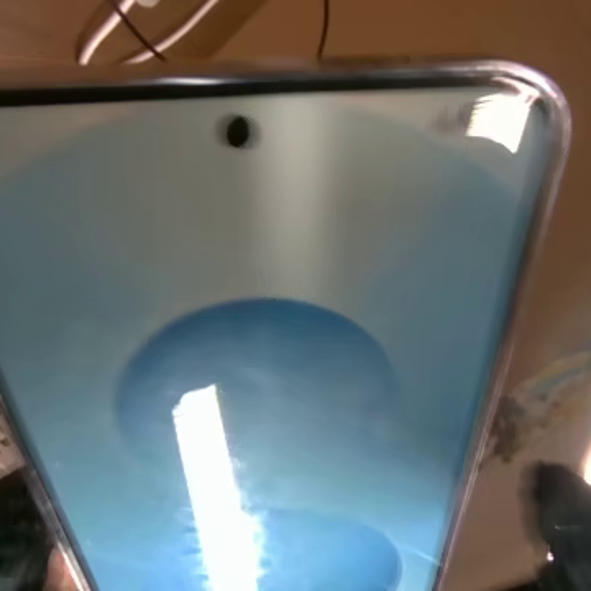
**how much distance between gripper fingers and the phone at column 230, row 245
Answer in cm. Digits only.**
5

